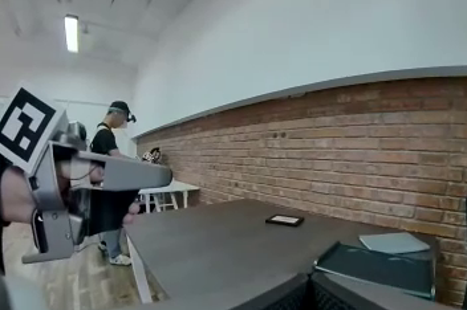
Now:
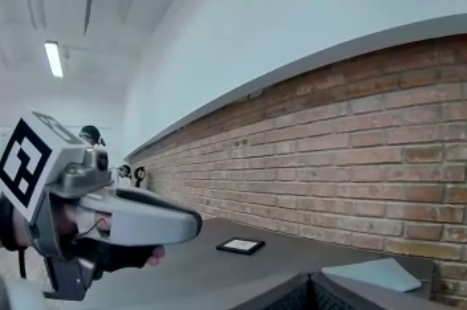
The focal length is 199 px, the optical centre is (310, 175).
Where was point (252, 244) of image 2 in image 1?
[295, 219]
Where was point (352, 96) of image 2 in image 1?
[384, 109]
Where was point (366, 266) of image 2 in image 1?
[388, 237]
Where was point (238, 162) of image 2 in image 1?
[274, 151]
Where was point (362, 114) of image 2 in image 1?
[391, 125]
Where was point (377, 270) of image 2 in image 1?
[396, 240]
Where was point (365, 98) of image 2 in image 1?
[394, 113]
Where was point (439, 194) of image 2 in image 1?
[443, 188]
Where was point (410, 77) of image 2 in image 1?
[430, 102]
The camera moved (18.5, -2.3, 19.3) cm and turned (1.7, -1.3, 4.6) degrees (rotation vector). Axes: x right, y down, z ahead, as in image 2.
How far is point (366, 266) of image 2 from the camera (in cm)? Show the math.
Same point in image 1: (388, 237)
Lens distortion: too large to triangulate
Depth ≈ 51.5 cm
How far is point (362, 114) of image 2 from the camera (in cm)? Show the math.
Same point in image 1: (391, 125)
Lens distortion: too large to triangulate
Depth ≈ 63.8 cm
